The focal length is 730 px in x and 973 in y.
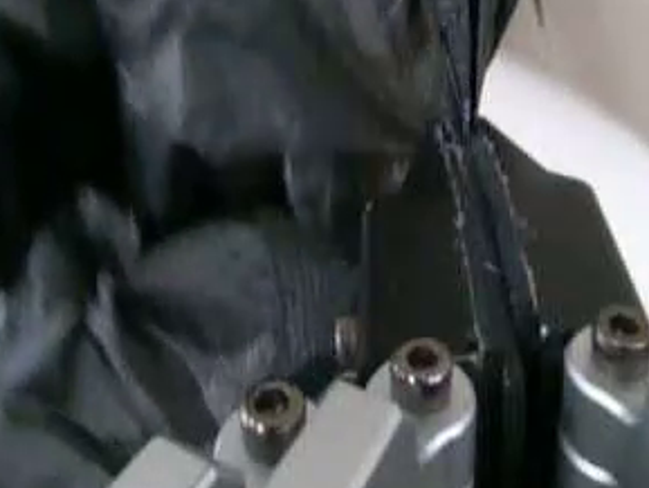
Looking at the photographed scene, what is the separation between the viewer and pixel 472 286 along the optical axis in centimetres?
10.8

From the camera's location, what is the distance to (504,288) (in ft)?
0.36

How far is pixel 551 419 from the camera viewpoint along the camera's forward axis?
0.328 ft

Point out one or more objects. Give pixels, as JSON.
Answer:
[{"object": "pale bin", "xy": [634, 192]}, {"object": "garbage bag", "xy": [250, 1]}]

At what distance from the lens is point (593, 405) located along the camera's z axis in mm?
89

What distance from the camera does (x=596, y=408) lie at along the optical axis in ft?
0.29

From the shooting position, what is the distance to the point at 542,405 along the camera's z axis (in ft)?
0.33

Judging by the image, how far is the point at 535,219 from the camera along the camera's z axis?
116mm

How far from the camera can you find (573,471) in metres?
0.10
